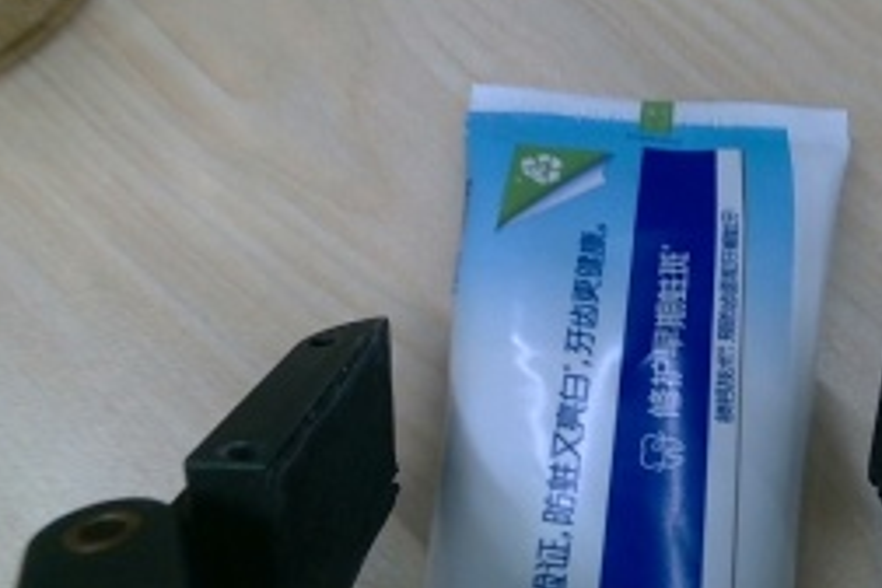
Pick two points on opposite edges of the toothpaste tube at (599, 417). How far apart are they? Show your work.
Physical size: about 4.4 cm
Edges: (452, 403), (803, 438)
Size in the image = sqrt((803 - 452)^2 + (438 - 403)^2) = 353 px
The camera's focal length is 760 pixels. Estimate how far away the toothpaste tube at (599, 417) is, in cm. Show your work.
Depth = focal length * physical size / size in the image = 760 * 4.4 / 353 = 9.5 cm
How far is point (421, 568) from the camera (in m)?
0.108
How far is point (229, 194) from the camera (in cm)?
12.3
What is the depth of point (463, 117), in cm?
12.7
